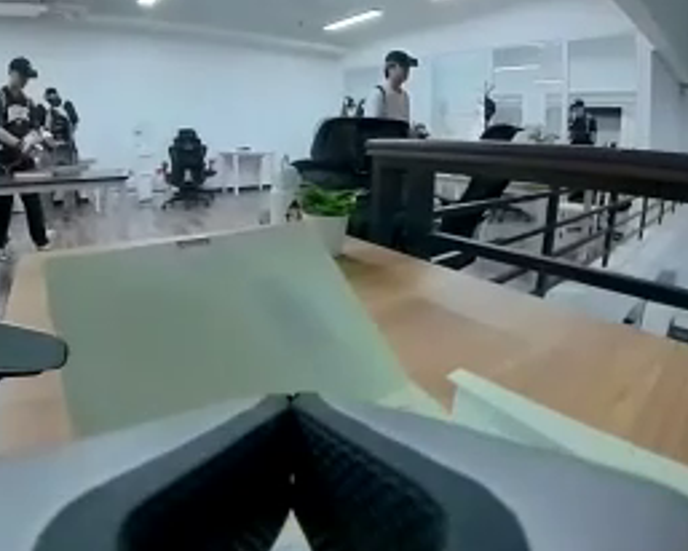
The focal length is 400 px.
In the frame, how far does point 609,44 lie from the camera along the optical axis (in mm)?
4300

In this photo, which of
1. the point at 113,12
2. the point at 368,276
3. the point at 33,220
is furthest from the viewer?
the point at 113,12

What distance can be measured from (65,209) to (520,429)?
600.9 centimetres

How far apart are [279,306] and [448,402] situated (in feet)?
0.691

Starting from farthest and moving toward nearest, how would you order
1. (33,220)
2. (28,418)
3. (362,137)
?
(33,220)
(362,137)
(28,418)

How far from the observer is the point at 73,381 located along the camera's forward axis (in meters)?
0.286

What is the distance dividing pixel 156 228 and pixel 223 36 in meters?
3.492

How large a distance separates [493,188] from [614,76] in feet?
13.443

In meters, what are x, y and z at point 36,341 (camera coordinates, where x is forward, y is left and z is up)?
(0.237, 0.210, -0.055)

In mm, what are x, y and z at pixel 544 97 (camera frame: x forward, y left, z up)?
(4778, -2715, 2230)

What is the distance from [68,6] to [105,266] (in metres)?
6.251

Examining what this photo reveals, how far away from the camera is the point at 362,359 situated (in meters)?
0.438

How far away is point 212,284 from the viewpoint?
0.399 meters

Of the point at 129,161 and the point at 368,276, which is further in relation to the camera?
the point at 129,161

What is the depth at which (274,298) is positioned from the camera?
425 millimetres

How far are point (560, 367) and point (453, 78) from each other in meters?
5.830

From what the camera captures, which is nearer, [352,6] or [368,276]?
[368,276]

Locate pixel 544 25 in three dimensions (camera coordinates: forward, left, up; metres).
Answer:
(4.492, -2.781, 3.169)

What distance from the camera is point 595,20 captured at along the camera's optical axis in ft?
13.438

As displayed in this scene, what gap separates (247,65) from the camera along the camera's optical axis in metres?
5.805

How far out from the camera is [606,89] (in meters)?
4.520

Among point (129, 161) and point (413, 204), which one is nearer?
point (413, 204)

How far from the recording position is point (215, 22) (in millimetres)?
5288
